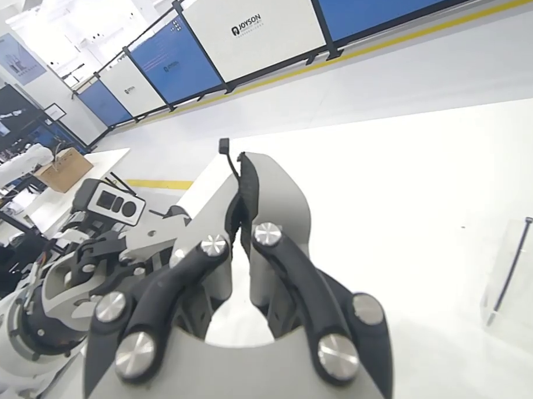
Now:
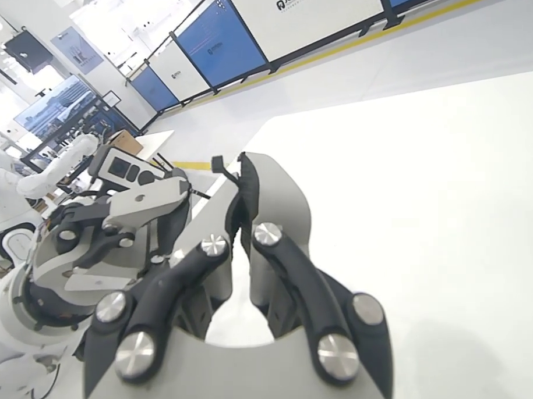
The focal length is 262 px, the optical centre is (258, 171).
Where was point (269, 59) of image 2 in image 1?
[225, 79]
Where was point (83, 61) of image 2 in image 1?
[21, 71]
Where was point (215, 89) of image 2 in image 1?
[171, 106]
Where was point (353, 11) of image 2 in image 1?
[300, 42]
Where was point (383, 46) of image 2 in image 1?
[326, 75]
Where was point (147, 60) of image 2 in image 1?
[97, 73]
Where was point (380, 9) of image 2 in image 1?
[323, 42]
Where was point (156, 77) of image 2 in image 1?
[108, 91]
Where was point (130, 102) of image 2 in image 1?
[77, 116]
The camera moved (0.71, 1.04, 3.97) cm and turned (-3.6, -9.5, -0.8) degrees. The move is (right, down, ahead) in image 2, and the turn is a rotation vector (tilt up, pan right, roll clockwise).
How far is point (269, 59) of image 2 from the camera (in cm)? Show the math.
In image 1: (225, 79)
Lens distortion: small
Corrected for the turn = (225, 79) rotated by (3.6, 9.5, 0.8) degrees = (270, 61)
Disparity in y = 61 - 59 = 2 px, too small to triangulate
Estimated depth ≈ 313.5 cm
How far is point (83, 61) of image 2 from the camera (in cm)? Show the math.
In image 1: (21, 71)
Lens distortion: small
Corrected for the turn = (21, 71) rotated by (3.6, 9.5, 0.8) degrees = (87, 62)
Disparity in x = 87 - 83 = 4 px, too small to triangulate
Estimated depth ≈ 410.2 cm
